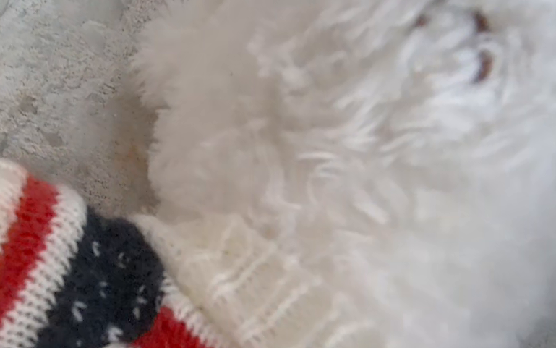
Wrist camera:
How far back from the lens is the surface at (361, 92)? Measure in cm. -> 11 centimeters
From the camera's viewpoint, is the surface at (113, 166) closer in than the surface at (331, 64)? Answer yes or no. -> No
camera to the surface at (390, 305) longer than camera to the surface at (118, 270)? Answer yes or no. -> Yes
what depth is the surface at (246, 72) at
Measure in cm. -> 12 centimeters
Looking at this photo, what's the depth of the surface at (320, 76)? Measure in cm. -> 11 centimeters
